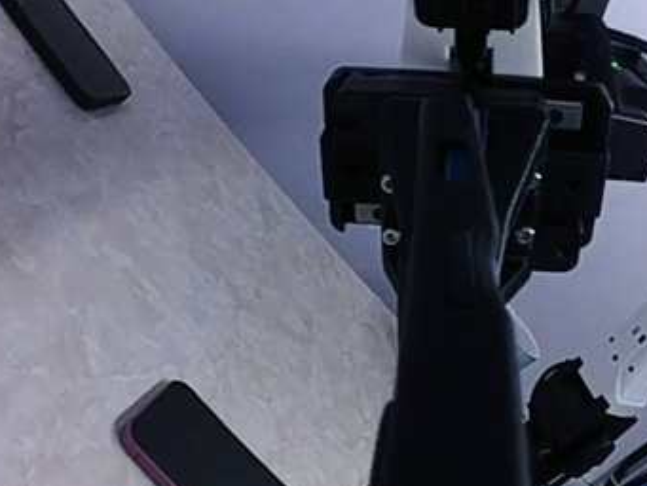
pixel 325,18 observed depth: 73.0cm.
closer to camera (pixel 359,333 vs pixel 314,412): Pixel 314,412.
straight-line distance pixel 325,18 to pixel 29,131: 41.1cm.
pixel 29,131 depth value: 42.0cm.
distance from camera to pixel 549,319: 77.1cm.
measured depth of pixel 65,443: 29.2cm.
